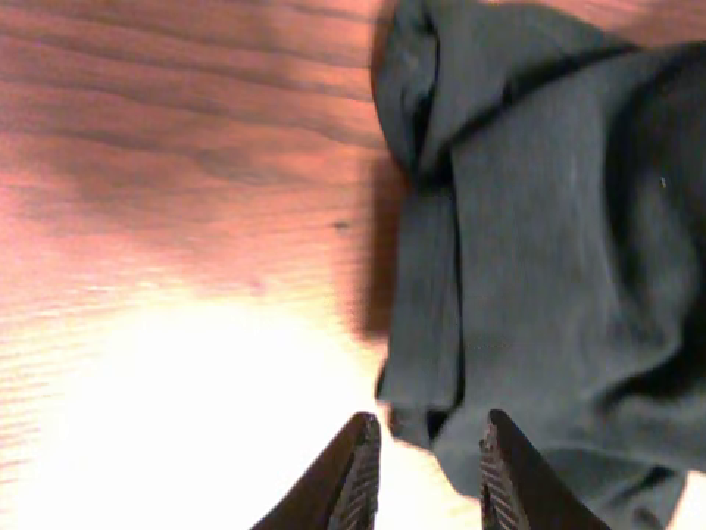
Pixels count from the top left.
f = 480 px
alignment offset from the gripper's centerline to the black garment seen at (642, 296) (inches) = right by 3.6; down by 1.0
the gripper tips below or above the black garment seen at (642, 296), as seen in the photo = below
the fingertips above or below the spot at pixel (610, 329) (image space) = below
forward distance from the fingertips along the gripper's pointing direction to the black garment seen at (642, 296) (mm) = 101
